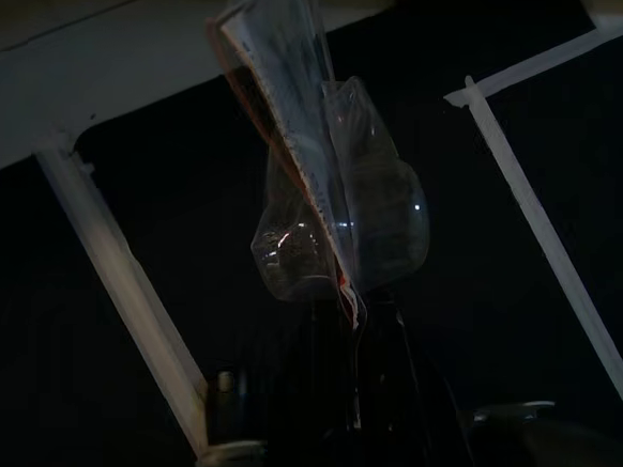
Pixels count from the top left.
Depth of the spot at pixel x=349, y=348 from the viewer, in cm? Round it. 8
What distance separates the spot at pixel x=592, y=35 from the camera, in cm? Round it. 79
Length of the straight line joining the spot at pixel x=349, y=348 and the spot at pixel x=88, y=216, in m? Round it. 0.66
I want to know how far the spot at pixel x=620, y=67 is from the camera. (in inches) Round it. 31
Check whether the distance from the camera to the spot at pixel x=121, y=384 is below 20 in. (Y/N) N.
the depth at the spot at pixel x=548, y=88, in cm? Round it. 76
